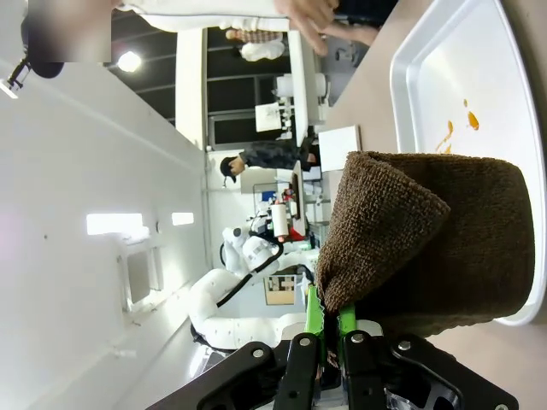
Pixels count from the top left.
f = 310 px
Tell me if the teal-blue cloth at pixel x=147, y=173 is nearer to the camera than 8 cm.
no teal-blue cloth in view
Report the depth value at the point at x=314, y=335.
10.3 cm
How far from the point at x=409, y=100 is the folded brown cloth at pixel x=427, y=240?
41.9 cm
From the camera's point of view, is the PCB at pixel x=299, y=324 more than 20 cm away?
not visible
